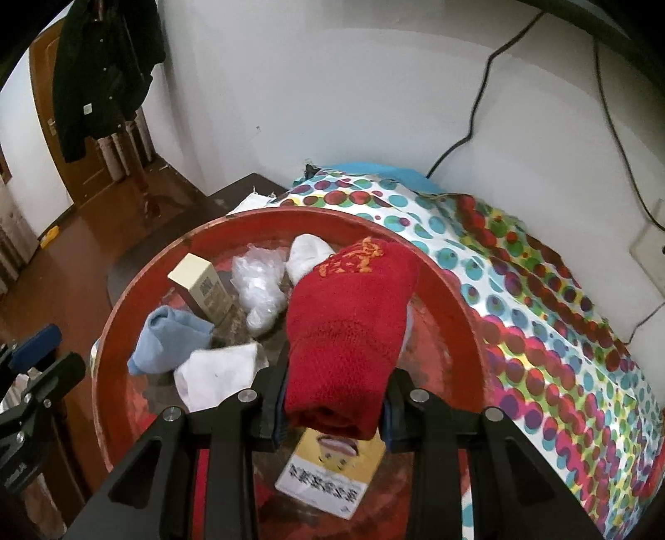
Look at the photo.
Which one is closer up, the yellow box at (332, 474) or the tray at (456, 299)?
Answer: yellow box
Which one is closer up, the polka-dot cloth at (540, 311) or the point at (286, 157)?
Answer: polka-dot cloth at (540, 311)
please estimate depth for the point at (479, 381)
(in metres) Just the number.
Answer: 0.155
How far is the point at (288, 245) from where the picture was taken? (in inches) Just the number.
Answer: 10.6
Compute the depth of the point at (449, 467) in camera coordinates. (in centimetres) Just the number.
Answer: 4.6
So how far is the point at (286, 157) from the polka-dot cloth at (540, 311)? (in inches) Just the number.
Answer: 22.0
